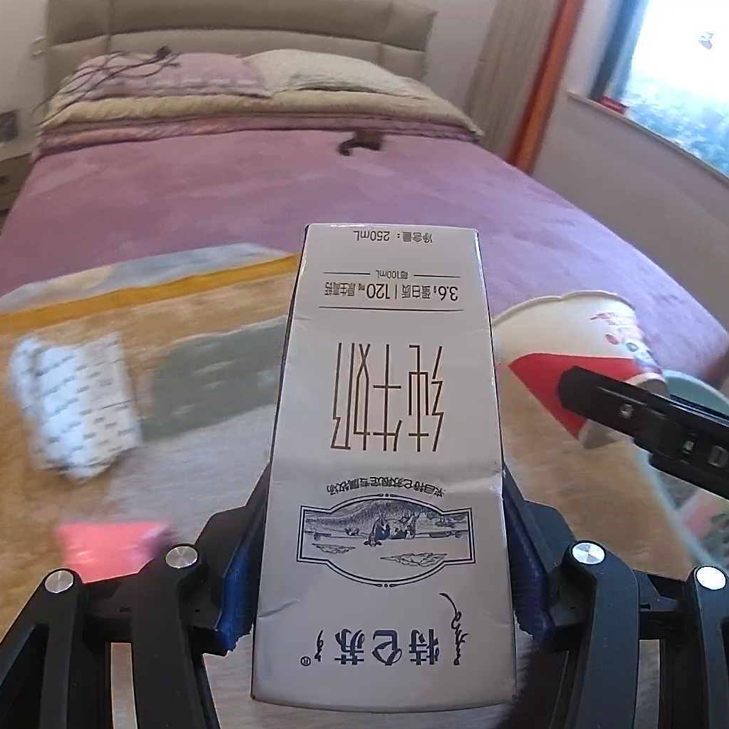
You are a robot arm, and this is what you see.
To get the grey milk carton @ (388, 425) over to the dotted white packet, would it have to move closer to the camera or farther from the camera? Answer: farther
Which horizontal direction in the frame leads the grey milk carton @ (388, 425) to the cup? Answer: right
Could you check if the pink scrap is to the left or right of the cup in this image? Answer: left
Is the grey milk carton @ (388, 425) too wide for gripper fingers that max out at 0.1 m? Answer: no
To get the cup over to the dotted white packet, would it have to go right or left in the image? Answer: left
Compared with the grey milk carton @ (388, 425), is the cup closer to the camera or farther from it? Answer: farther
